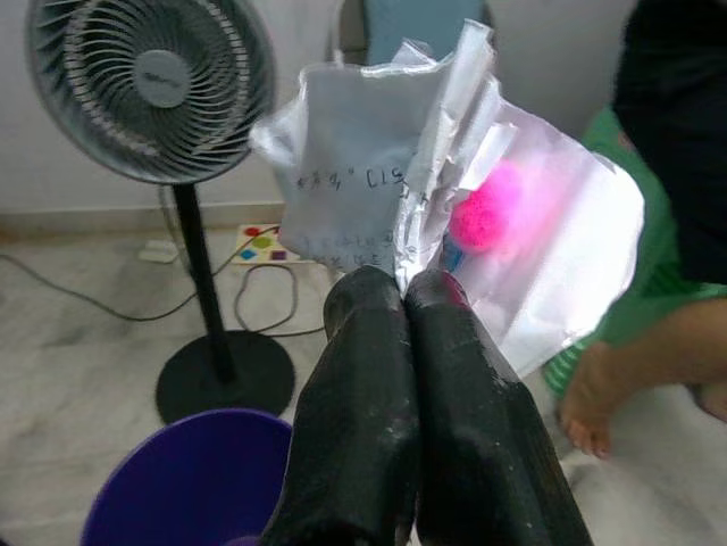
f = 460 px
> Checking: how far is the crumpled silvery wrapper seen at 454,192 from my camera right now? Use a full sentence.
The estimated depth of the crumpled silvery wrapper seen at 454,192 from the camera is 10.6 centimeters.
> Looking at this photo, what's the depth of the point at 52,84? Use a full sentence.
The depth of the point at 52,84 is 49.6 centimeters.
